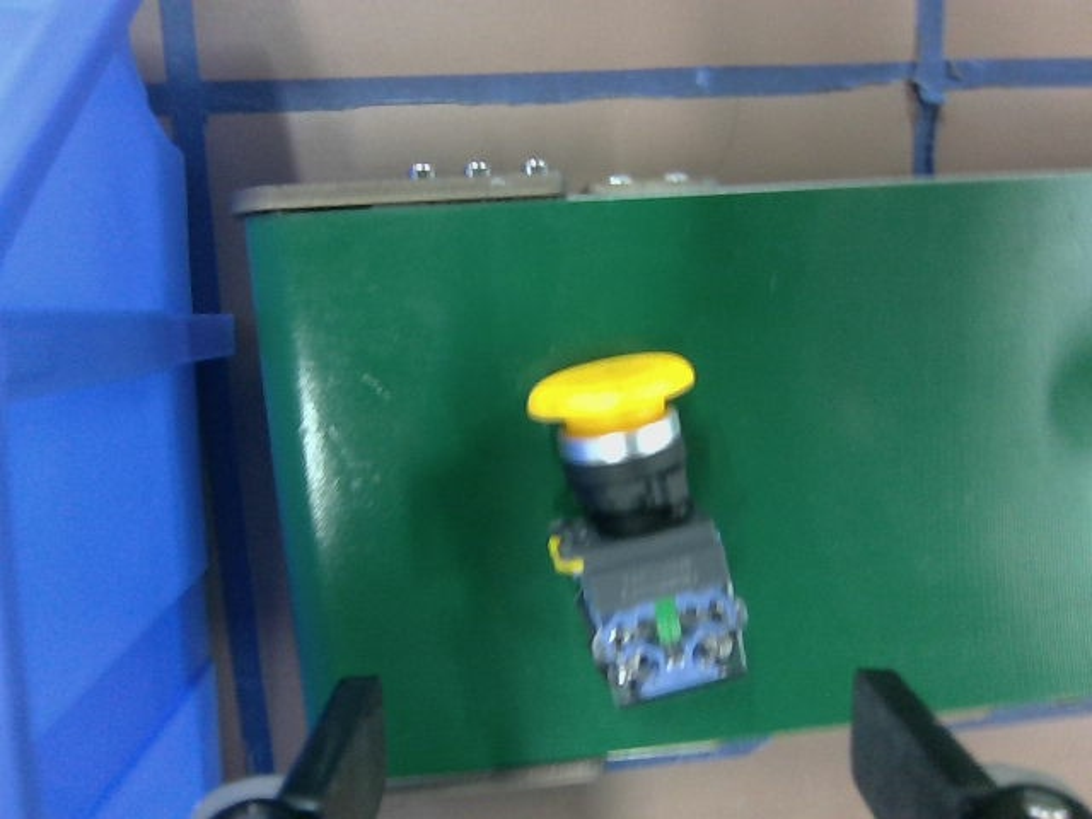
**Question:** How long is the yellow-capped button at (620,393) please? Use a full sentence.
**Answer:** Physically, the yellow-capped button at (620,393) is about 4.3 cm in length.

